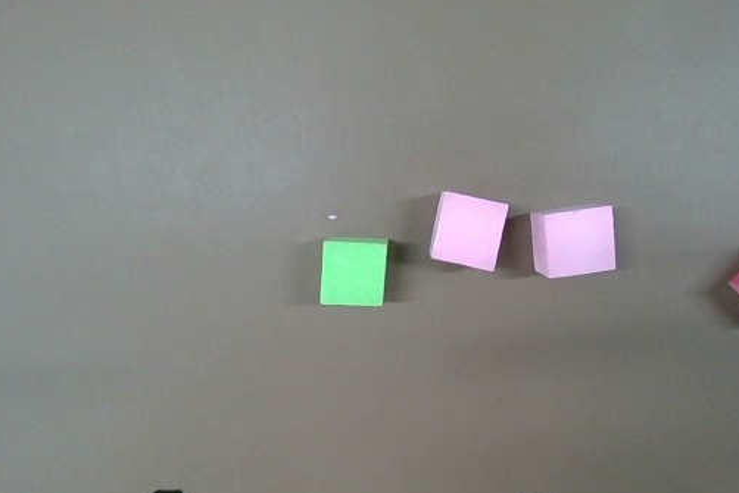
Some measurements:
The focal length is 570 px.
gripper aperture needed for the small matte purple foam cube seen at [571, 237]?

7.3cm.

